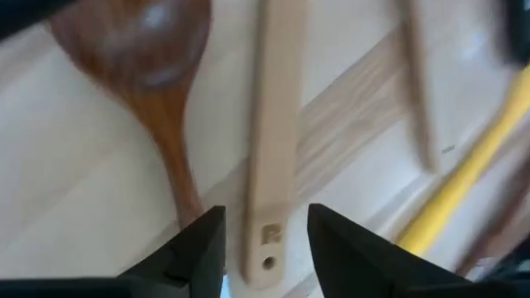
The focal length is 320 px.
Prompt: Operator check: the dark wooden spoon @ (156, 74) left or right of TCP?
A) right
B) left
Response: B

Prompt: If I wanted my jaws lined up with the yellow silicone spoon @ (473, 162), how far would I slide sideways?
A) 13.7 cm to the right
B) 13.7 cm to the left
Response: A

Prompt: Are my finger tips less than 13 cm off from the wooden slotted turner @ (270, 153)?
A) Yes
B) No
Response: A

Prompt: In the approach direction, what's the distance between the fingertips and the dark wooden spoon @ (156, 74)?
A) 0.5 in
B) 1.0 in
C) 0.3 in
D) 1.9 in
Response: B

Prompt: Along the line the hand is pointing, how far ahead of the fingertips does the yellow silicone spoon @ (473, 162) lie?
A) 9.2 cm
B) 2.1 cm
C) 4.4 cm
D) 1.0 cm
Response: A

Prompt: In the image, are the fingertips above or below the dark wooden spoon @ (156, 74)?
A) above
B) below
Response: B

